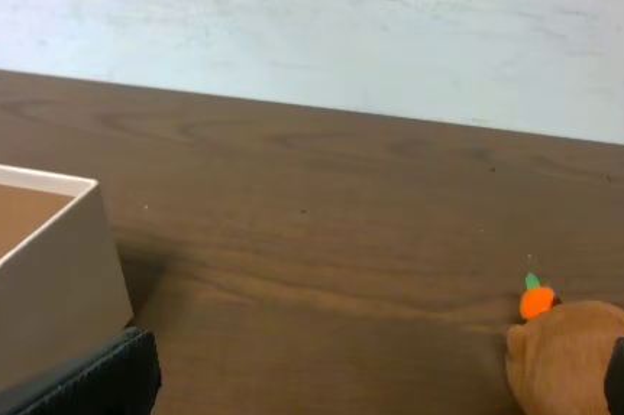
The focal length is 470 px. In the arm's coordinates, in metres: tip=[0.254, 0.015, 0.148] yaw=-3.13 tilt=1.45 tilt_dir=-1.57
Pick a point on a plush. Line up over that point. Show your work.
Plush: pixel (561, 346)
Where the gripper would land: below the image
Offset right in the image ≈ 0.093 m
Offset up in the image ≈ 0.092 m
Image right, in the arm's axes = (cos(yaw), sin(yaw)) = (cos(-3.13), sin(-3.13)) = (-1.000, -0.012)
Image up, in the arm's axes = (-sin(yaw), cos(yaw)) = (0.012, -1.000)
Move = offset right × image right + offset up × image up = 0.093 × (-1.000, -0.012) + 0.092 × (0.012, -1.000) = (-0.092, -0.093) m
Target = tip + move = (0.254, 0.015) + (-0.092, -0.093) = (0.162, -0.078) m
Length of the move = √((-0.092)² + (-0.093)²) = 0.131 m
Lined up before moving (within 0.02 m)? 0.131 ≥ 0.02, so no
